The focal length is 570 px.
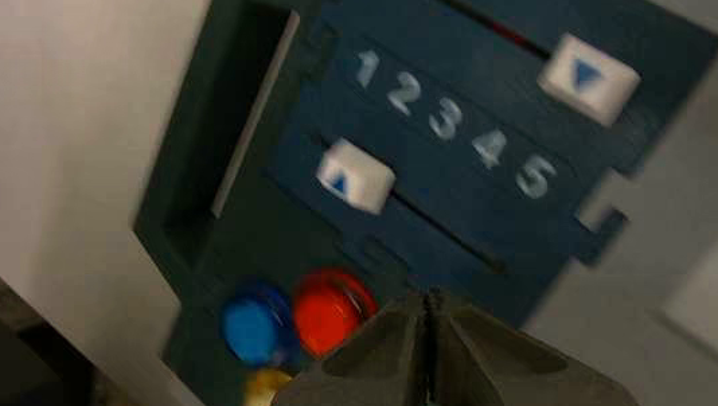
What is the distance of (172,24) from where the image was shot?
328 millimetres

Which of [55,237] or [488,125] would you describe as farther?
[55,237]

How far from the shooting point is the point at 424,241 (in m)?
0.17

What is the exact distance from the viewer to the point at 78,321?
41.8 centimetres

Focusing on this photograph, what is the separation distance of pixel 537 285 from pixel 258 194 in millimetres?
98

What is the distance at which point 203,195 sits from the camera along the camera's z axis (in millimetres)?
233

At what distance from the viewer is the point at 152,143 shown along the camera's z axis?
13.77 inches

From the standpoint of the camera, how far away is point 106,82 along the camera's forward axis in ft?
1.19

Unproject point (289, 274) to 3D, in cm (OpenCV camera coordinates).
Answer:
(-2.3, 2.5, 19.8)

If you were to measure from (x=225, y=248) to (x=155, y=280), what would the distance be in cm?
17.7

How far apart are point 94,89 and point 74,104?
0.93 inches

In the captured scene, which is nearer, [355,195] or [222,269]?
[355,195]

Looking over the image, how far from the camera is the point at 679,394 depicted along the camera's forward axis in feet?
0.46

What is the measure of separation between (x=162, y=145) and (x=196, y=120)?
21mm

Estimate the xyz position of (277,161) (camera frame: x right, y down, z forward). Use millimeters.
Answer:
(-27, -14, 194)

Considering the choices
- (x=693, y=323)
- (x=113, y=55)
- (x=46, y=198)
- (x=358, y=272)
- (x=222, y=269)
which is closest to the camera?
(x=693, y=323)

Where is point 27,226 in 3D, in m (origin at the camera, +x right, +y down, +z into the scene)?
(-0.243, 0.018, 0.432)

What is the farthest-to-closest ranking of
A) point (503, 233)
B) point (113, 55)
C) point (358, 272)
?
point (113, 55) → point (358, 272) → point (503, 233)

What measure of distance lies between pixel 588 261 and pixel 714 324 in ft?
0.11

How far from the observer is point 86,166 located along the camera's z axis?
386mm

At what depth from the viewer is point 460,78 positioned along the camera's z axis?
0.16m

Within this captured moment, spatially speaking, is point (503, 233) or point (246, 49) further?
point (246, 49)
